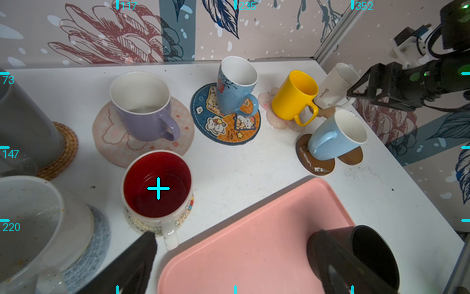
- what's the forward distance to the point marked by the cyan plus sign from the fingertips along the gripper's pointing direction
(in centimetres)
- Roughly 15.3 cm.
